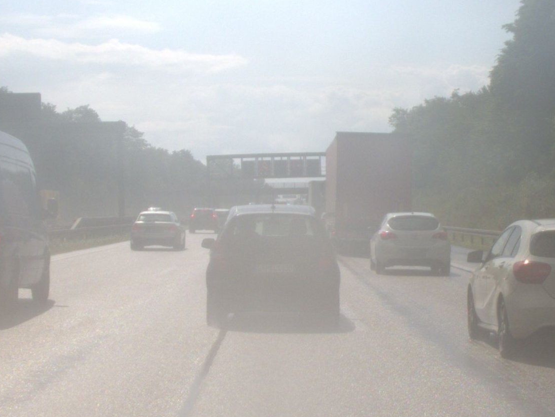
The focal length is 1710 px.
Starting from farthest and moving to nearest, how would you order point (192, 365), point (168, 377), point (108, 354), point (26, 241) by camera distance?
point (26, 241) > point (108, 354) > point (192, 365) > point (168, 377)

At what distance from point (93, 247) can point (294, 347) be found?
45.3m

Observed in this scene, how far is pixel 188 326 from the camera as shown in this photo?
22075mm

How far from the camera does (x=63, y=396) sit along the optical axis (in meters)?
14.1

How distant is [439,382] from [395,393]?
3.27 feet

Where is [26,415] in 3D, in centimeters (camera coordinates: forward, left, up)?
(1253, 183, -150)

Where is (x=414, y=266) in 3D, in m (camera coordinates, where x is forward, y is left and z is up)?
(40.18, -3.20, -1.34)

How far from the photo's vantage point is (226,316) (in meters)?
21.5

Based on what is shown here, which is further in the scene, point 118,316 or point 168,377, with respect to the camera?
point 118,316

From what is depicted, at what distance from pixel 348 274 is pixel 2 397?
8.27 m

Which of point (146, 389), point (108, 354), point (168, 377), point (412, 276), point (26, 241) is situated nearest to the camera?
point (146, 389)

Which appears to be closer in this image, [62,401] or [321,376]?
[62,401]

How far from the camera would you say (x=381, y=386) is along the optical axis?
14506 mm

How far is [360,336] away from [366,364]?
3.68 meters

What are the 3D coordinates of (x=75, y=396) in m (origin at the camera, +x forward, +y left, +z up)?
(14.05, 1.65, -1.52)

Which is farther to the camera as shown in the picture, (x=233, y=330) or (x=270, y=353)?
(x=233, y=330)

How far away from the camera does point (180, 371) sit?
16032 mm

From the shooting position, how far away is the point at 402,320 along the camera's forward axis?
23.6 m

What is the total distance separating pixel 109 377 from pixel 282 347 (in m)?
3.73

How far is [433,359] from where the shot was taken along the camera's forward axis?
17501 mm

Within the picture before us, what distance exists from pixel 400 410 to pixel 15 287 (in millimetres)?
10920

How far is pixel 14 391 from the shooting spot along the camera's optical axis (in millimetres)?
14347

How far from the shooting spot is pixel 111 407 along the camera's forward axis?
42.7 feet
